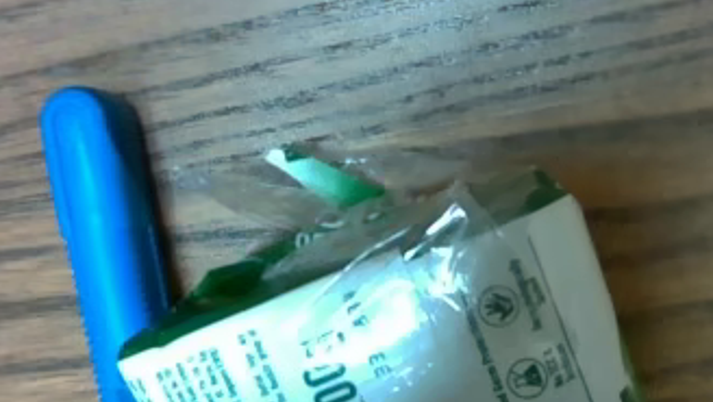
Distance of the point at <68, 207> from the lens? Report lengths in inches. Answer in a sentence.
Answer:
The distance from the camera to the point at <68, 207> is 4.1 inches.
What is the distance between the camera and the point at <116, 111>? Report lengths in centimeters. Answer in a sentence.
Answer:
The range from the camera to the point at <116, 111> is 10.6 centimeters.
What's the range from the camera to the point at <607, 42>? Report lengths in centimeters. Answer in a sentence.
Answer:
The z-distance from the camera to the point at <607, 42> is 9.7 centimeters.
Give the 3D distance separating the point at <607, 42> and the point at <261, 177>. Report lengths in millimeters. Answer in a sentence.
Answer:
distance from the point at <607, 42> to the point at <261, 177> is roughly 53 millimeters
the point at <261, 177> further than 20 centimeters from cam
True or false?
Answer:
false
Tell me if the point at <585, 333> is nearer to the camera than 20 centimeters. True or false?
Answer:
true
